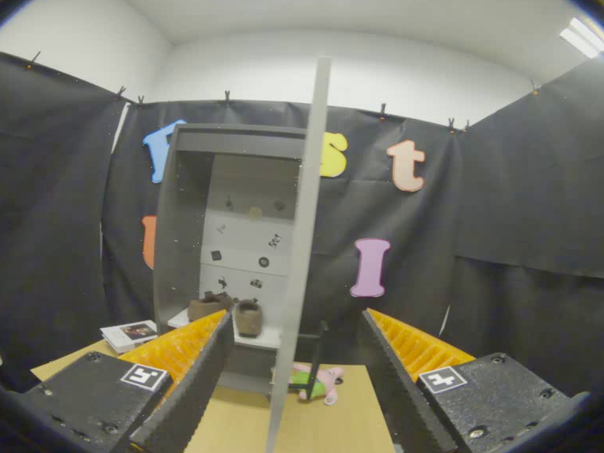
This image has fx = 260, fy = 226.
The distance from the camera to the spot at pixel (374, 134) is 1.125m.
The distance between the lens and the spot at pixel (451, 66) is 1.155m.
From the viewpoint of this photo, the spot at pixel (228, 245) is 0.886m away.
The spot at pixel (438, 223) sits 1.093m from the camera.
